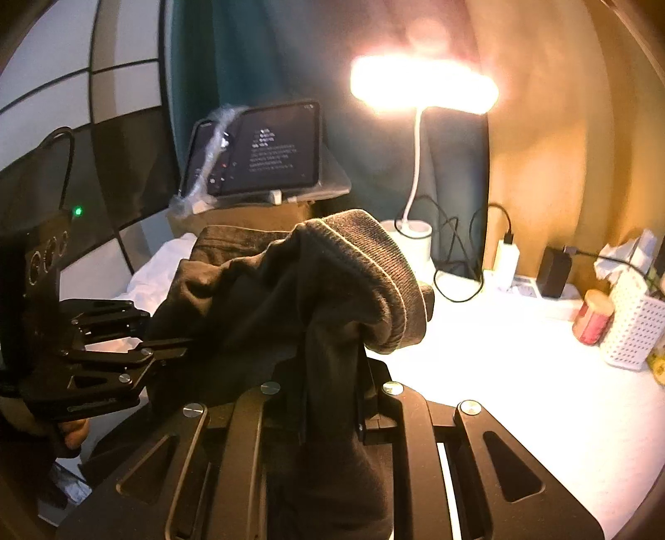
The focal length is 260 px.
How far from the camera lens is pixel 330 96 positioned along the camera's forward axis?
0.341 metres

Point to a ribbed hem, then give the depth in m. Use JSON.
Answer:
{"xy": [374, 266], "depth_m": 0.083}

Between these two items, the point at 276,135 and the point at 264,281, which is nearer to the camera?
the point at 264,281

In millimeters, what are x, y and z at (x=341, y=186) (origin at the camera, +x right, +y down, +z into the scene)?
(16, -116, 338)

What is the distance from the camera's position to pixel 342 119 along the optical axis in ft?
1.166

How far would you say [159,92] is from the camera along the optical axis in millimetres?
368

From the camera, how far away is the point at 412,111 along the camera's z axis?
11.39 inches

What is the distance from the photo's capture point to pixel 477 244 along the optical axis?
14.27 inches

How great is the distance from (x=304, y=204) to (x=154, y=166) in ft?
1.212

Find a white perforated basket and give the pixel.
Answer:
[634,332]

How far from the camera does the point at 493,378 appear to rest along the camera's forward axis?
22.1 centimetres

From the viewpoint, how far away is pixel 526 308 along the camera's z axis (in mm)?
285

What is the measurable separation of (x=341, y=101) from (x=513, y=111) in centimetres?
25.4

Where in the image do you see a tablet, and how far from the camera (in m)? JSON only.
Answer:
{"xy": [270, 154], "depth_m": 0.363}

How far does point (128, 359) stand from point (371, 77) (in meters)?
0.290

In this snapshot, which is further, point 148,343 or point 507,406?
point 507,406

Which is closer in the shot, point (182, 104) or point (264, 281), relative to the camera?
point (264, 281)

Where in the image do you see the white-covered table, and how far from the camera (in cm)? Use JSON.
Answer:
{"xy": [520, 374], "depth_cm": 21.4}

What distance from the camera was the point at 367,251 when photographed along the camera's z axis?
0.087m

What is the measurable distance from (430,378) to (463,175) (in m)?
0.279

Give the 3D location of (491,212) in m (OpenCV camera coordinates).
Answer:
(0.235, -0.086, 0.315)
